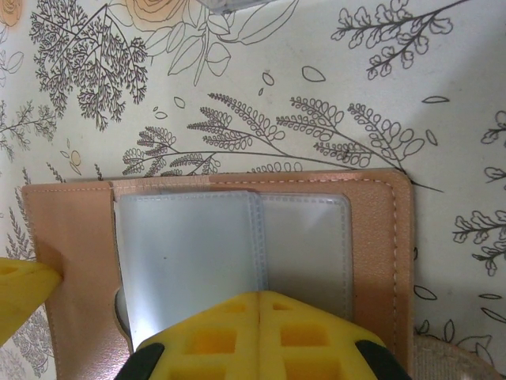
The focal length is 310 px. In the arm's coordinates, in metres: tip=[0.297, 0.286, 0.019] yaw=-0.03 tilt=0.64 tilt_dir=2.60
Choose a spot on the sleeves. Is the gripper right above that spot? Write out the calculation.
Sleeves: pixel (190, 252)
Going straight down, the gripper lands at: (269, 299)
Offset right in the picture ≈ -0.023 m
Offset up in the picture ≈ 0.015 m
Picture right, in the arm's axes = (cos(yaw), sin(yaw)) = (cos(-0.03), sin(-0.03)) = (1.000, -0.030)
Picture up, in the arm's axes = (-sin(yaw), cos(yaw)) = (0.030, 1.000)
Move = offset right · picture right + offset up · picture up = -0.023 · (1.000, -0.030) + 0.015 · (0.030, 1.000) = (-0.023, 0.016) m
Goal = tip + move = (0.297, 0.286) + (-0.023, 0.016) = (0.274, 0.302) m
Distance to move = √((-0.023)² + 0.016²) = 0.028 m
Lined up (within 0.02 m)? 0.028 ≥ 0.02, so no
